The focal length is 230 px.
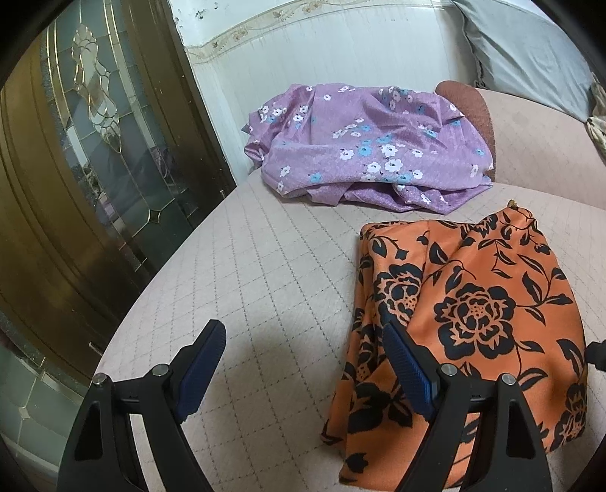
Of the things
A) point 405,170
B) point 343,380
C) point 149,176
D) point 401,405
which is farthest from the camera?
point 149,176

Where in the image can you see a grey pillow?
(530,57)

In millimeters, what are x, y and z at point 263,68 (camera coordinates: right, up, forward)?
(-157, 770, 698)

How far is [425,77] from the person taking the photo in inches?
20.46

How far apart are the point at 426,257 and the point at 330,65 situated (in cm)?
82.8

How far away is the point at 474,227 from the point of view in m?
0.179

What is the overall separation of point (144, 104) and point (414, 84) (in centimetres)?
98.4

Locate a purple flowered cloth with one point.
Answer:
(360,148)

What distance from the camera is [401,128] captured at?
31.9cm

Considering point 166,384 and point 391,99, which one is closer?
point 166,384

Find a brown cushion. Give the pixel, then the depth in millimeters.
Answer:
[470, 106], 315 millimeters

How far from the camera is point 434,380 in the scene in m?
0.063

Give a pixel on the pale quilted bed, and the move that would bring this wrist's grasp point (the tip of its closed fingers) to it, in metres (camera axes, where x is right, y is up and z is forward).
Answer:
(265, 265), offset (-0.046, 0.026, 0.163)

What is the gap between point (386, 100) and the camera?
39.8cm

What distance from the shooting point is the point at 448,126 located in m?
0.340

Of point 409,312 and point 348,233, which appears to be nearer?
point 409,312

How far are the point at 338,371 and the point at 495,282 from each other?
0.149 m

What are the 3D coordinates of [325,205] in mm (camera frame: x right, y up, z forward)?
(37, 86, 367)

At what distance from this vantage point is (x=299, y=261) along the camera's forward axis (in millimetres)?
284

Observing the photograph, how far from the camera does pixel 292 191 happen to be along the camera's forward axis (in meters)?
0.369

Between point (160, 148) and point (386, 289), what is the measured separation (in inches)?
37.04
